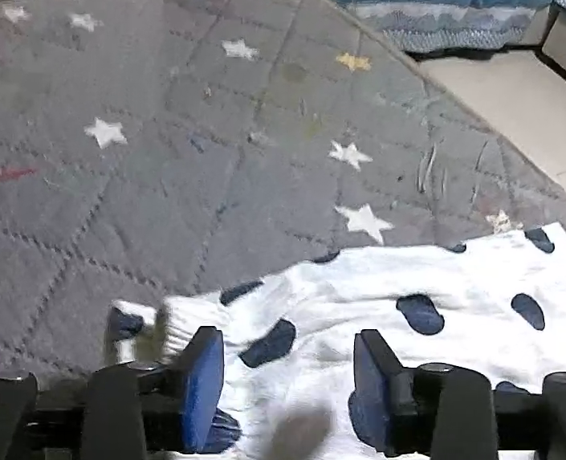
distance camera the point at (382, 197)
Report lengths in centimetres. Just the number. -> 32.2
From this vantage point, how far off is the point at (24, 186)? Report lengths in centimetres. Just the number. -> 26.6
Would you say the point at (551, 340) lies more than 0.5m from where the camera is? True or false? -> false
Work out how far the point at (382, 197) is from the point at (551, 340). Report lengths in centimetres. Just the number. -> 12.4
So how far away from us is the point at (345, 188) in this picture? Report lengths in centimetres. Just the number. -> 32.0
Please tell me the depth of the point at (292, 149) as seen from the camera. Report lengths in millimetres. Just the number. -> 333
